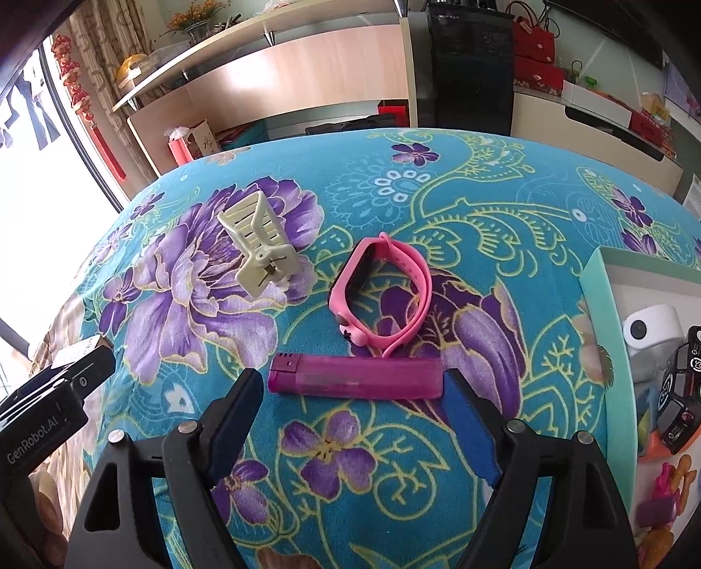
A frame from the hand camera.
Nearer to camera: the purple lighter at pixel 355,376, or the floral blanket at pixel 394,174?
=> the purple lighter
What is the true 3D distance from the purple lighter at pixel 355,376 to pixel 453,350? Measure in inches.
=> I get 2.0 inches.
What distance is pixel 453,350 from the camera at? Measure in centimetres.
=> Roughly 12.3 centimetres.
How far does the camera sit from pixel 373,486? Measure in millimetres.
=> The depth is 91 millimetres.
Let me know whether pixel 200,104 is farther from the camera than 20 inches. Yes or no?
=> Yes
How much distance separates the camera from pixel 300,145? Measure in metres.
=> The depth is 0.273 metres.
